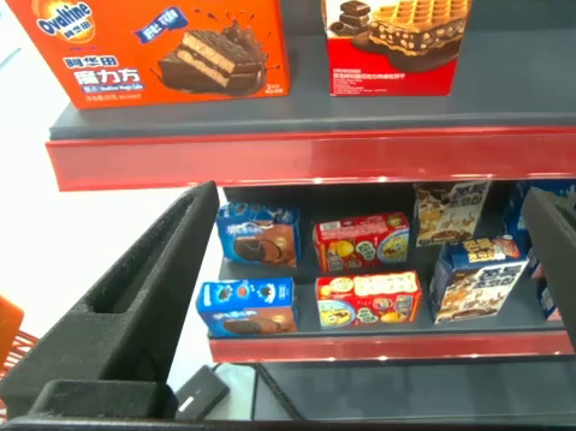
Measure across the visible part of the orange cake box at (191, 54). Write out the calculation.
Real size ~ 17.2 cm
Opposite edges: (42, 54), (285, 54)
Size in pixels = 285 - 42 = 243 px
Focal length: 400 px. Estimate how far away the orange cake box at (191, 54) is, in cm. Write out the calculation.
Distance = focal length * real size / size in pixels = 400 * 17.2 / 243 = 28.3 cm
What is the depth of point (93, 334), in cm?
7.5
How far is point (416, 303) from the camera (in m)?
0.570
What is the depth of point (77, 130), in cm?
30.0
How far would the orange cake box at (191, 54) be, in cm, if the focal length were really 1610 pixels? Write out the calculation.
Distance = focal length * real size / size in pixels = 1610 * 17.2 / 243 = 114.0 cm
